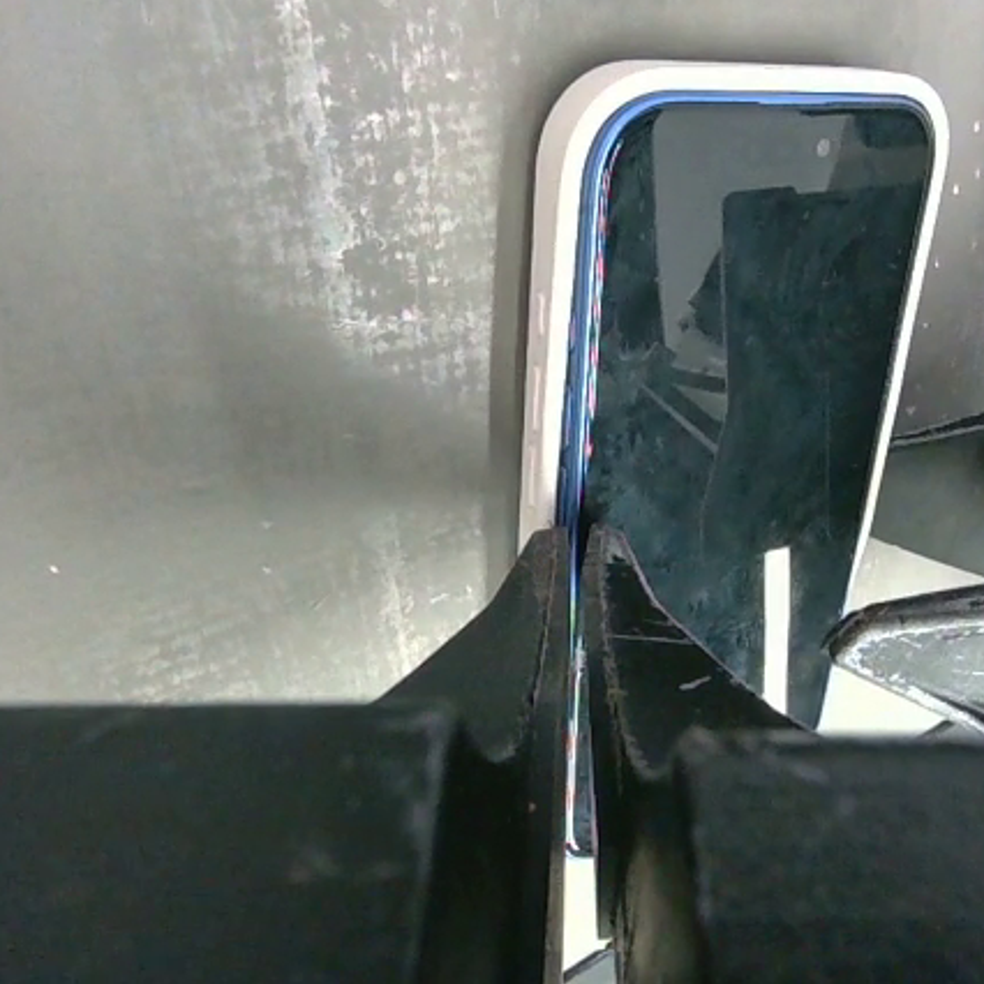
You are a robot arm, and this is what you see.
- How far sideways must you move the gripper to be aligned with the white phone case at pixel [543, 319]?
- 5 mm left
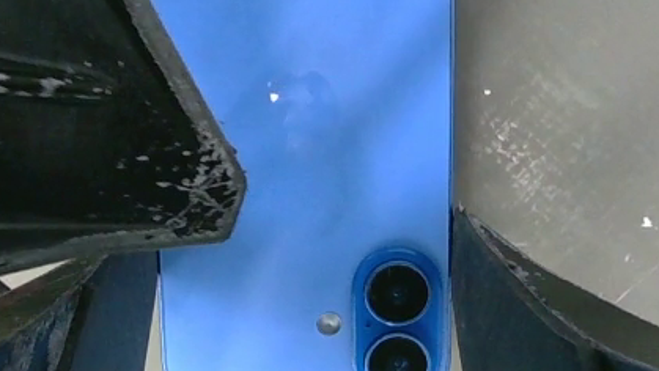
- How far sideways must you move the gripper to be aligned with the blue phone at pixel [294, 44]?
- 3 mm left
